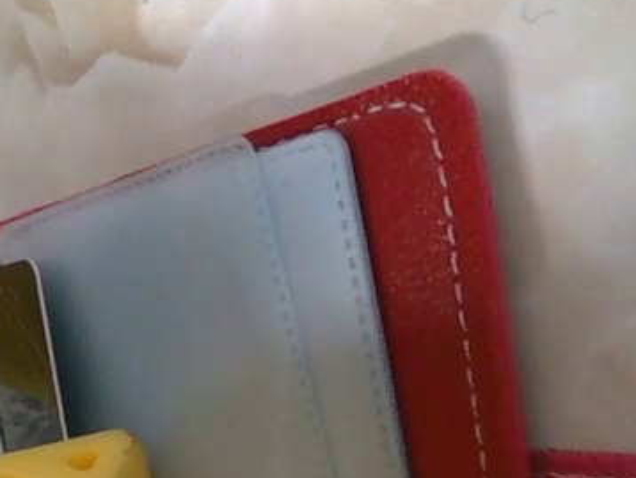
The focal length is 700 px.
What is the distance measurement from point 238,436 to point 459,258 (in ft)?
0.13

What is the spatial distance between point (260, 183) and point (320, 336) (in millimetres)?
20

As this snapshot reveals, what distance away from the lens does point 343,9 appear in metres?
0.09

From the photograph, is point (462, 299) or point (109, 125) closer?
point (462, 299)

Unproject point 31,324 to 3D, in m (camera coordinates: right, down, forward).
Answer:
(-0.048, 0.014, 0.114)

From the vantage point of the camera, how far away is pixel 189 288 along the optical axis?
0.319 feet

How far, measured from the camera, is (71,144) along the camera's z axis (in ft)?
0.39

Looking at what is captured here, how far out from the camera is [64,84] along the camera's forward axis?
120 mm

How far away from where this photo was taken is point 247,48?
9.4 centimetres

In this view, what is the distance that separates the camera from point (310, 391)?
3.38 inches

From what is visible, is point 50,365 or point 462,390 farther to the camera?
point 50,365

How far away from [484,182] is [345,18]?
2.7 centimetres

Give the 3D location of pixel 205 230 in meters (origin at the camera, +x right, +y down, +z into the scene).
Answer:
(-0.015, -0.001, 0.095)

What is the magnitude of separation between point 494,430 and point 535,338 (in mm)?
11

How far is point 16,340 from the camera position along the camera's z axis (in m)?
0.12

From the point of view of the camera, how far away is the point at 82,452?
88mm

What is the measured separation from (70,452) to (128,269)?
29 millimetres

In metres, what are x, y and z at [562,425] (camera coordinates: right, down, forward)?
(0.026, 0.020, 0.072)

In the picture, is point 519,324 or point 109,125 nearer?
point 519,324

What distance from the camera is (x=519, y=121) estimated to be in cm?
7.3

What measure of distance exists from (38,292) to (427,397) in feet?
0.22
